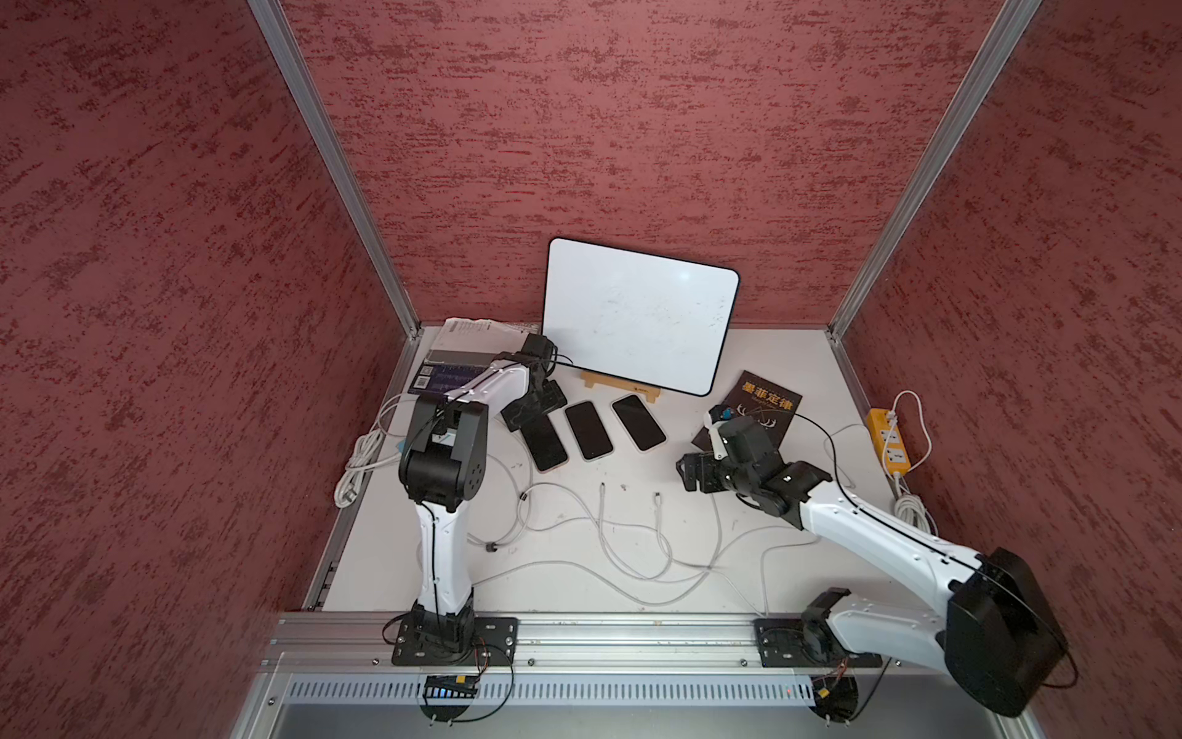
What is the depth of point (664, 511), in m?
0.91
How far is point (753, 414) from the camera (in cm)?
102.4
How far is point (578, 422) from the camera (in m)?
1.03
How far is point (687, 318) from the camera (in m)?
0.96
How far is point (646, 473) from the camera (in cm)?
98.1
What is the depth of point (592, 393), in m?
1.08
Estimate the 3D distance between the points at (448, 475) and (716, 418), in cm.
44.8
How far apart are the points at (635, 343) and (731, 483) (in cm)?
39.1
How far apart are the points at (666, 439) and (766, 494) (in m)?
0.39
